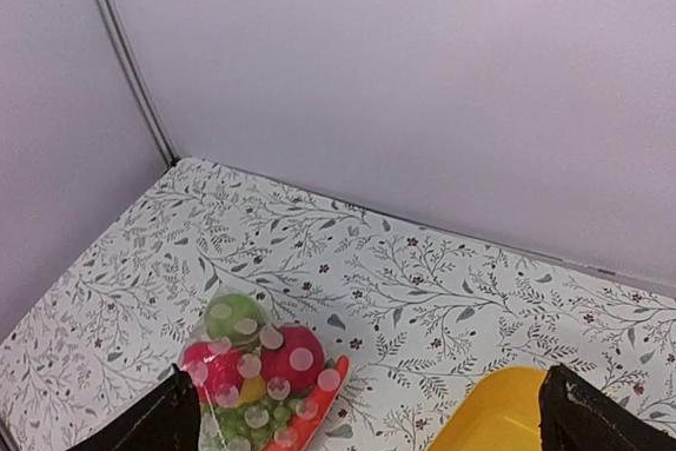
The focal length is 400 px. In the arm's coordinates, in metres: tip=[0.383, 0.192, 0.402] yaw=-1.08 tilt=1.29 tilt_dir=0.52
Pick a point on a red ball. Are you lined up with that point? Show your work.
Red ball: pixel (297, 363)
Spot straight below the gripper: below the image
Error right in the image: about -0.110 m
Error up in the image: about 0.145 m
Image right, in the arm's axes = (cos(yaw), sin(yaw)) = (cos(-1.08), sin(-1.08)) = (0.471, -0.882)
Image up, in the arm's axes = (-sin(yaw), cos(yaw)) = (0.882, 0.471)
Move = error right * image right + error up * image up = -0.110 * (0.471, -0.882) + 0.145 * (0.882, 0.471) = (0.076, 0.165) m
Target = tip + move = (0.383, 0.192) + (0.076, 0.165) = (0.459, 0.357) m
Distance to move = sqrt(0.076^2 + 0.165^2) = 0.182 m
Lined up (within 0.02 m)? 0.182 >= 0.02, so no
